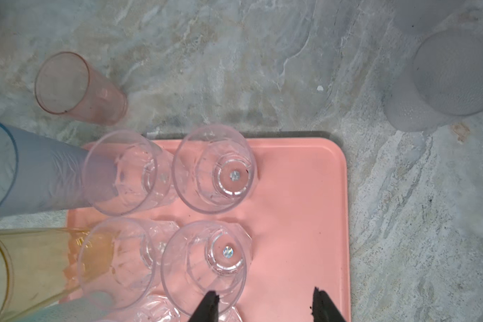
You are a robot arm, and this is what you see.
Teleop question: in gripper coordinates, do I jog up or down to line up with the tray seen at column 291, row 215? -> It's down.
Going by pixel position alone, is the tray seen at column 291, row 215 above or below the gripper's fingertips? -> The tray seen at column 291, row 215 appears above the gripper's fingertips in the image.
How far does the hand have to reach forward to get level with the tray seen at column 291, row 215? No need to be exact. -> Close to 19 cm.
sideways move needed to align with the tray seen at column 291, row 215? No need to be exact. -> It's 4 cm to the right.
